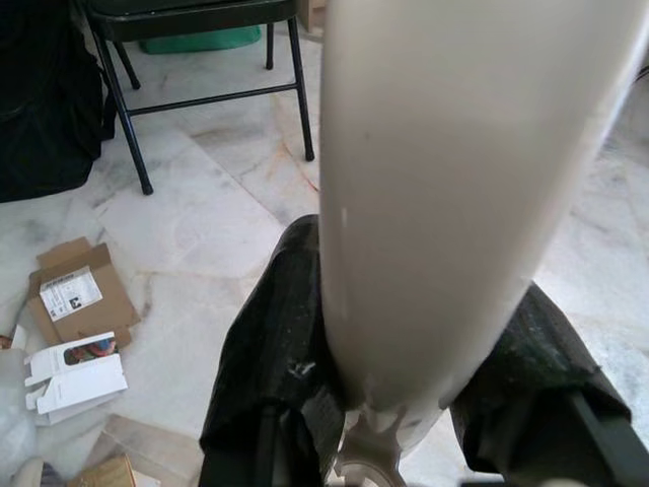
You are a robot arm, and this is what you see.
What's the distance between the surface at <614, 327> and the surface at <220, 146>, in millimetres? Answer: 1022 mm.
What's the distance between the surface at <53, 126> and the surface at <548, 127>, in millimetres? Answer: 1034 mm.
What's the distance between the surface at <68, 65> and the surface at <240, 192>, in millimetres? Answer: 473 mm.
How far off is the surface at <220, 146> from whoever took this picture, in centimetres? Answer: 109.0 cm.
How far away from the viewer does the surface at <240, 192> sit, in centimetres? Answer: 100.8 cm.
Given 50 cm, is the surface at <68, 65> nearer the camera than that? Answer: No.
